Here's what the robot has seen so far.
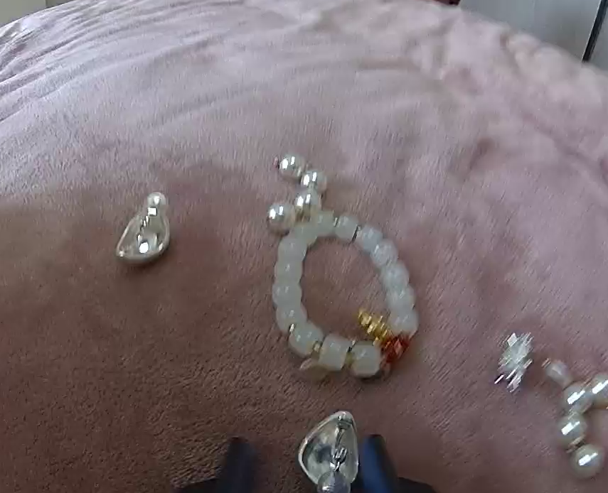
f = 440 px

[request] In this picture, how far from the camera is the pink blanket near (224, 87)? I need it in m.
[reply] approx. 0.264 metres
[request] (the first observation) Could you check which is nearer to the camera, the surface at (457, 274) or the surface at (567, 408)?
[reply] the surface at (567, 408)
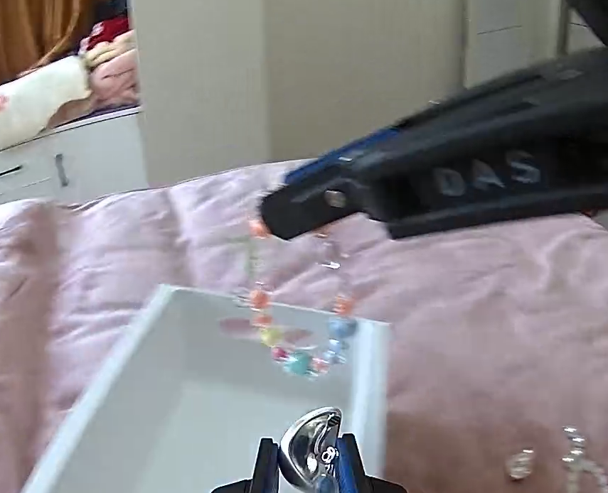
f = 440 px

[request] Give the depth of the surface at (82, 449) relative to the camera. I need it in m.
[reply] approx. 0.208 metres
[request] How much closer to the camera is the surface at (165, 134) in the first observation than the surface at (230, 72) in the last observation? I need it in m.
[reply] 1.021 metres
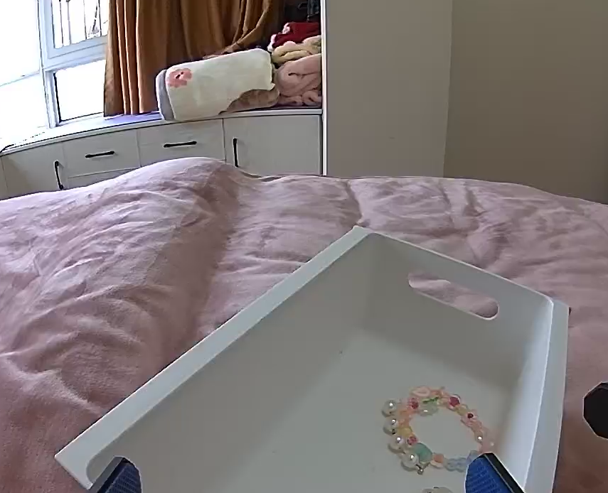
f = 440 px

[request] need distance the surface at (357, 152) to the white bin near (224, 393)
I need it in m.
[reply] approx. 1.221 metres
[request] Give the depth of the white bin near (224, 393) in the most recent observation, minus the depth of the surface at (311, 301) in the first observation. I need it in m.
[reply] 0.066 metres
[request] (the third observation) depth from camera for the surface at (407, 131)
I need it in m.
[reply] approx. 1.325 metres
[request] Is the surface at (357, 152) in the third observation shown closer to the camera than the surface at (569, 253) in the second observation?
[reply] no
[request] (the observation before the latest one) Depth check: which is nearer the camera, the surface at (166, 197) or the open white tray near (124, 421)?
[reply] the open white tray near (124, 421)
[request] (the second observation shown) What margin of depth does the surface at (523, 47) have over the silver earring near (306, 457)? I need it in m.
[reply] approx. 1.519 metres
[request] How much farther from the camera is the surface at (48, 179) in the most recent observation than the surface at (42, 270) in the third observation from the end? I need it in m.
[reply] 1.560 metres
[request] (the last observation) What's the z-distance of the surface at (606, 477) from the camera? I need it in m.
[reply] approx. 0.238 metres
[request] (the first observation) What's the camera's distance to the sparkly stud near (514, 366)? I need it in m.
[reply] approx. 0.138 metres
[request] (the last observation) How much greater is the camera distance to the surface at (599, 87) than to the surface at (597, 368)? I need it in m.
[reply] approx. 0.944 metres
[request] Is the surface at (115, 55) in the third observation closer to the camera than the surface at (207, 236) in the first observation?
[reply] no
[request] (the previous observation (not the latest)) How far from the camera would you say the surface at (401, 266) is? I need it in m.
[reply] approx. 0.563 metres
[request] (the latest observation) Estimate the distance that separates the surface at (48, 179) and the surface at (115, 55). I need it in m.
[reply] approx. 0.734 metres
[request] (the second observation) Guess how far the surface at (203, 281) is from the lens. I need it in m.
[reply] approx. 0.537 metres
